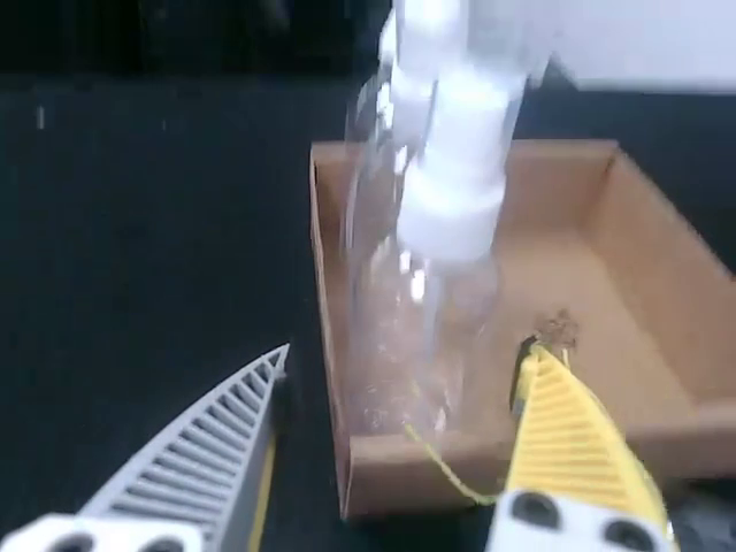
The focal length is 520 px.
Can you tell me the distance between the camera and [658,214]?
0.828 feet

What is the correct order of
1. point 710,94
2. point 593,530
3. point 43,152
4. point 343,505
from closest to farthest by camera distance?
point 593,530 → point 343,505 → point 43,152 → point 710,94

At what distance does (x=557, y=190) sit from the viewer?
0.296m

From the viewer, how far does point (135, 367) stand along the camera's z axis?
8.75 inches

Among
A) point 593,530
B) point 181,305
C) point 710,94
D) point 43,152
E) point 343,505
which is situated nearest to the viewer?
point 593,530

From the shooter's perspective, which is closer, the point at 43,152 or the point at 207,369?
the point at 207,369

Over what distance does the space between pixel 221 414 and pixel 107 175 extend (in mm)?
267

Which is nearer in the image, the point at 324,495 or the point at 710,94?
the point at 324,495

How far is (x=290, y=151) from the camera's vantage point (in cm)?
35.1

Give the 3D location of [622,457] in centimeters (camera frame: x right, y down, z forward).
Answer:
(4.6, 3.2, 9.1)

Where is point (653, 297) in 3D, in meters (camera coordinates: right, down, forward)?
(0.146, 0.014, 0.256)

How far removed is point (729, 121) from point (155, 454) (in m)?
0.505

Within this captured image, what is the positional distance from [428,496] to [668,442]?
8.2 centimetres

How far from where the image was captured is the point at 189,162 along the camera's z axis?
13.12 inches

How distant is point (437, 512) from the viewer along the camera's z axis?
191mm

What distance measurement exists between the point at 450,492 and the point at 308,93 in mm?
326

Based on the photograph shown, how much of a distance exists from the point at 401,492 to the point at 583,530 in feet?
0.367

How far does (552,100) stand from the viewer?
1.422 feet

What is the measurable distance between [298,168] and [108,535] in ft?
0.936

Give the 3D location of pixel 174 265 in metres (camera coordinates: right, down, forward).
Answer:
(-0.092, -0.002, 0.267)

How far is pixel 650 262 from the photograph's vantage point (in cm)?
25.8

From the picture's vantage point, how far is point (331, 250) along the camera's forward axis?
28.4 cm
